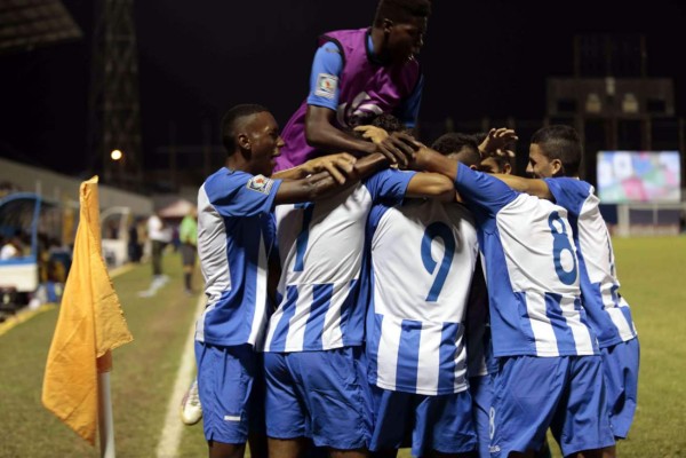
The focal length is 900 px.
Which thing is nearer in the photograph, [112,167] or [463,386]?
[463,386]

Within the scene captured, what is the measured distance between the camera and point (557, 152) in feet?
15.0

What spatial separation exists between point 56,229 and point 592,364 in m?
29.9

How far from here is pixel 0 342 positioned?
1299 centimetres

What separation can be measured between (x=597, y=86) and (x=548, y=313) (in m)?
63.7

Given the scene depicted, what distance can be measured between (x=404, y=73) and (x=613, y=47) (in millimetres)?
67538

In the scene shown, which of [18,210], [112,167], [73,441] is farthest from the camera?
[112,167]

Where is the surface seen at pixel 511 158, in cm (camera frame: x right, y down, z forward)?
(94, -39, 503)

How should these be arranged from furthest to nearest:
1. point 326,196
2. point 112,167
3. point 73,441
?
point 112,167
point 73,441
point 326,196

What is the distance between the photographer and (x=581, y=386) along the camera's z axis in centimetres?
415

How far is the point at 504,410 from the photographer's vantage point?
13.5 feet

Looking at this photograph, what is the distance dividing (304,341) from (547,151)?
161 centimetres

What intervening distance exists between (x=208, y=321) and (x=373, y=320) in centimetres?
79

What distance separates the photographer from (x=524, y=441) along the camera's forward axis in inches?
160

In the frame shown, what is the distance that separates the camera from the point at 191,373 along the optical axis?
9.90 meters

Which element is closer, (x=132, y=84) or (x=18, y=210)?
(x=18, y=210)

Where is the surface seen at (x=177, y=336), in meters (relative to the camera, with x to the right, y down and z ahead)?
(-2.44, 1.58, 13.27)

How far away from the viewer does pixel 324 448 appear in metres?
4.28

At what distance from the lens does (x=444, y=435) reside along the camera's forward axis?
4.10 m

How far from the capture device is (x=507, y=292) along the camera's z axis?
4.17 meters

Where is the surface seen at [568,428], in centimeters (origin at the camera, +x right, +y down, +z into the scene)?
(105, 93, 418)

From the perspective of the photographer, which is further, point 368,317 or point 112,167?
point 112,167

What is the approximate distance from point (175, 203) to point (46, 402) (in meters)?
63.1
